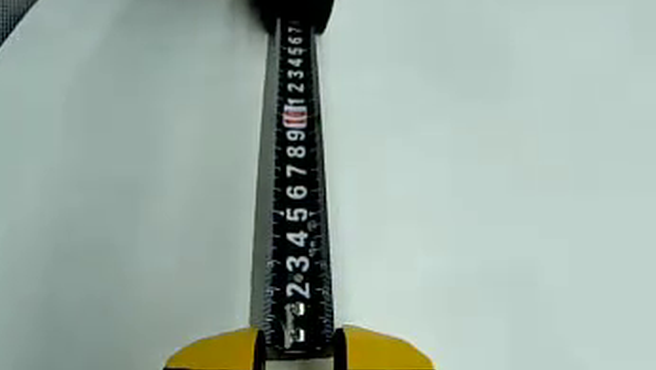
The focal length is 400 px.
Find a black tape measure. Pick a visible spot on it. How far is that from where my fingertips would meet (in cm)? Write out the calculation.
Where the fingertips would meet: pixel (313, 315), depth ≈ 12.5 cm
Black tape measure: pixel (298, 295), depth ≈ 12.7 cm
Forward = object depth - fingertip depth = 12.7 - 12.5 = 0.2 cm
Right of the fingertips ≈ -0.5 cm
Down from the fingertips ≈ -0.8 cm
Distance = sqrt(forward^2 + right^2 + down^2) = sqrt(0.2^2 + (-0.5)^2 + (-0.8)^2) = 1.0 cm
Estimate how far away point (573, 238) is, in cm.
15.9
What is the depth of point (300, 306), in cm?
12.4
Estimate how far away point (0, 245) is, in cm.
13.4
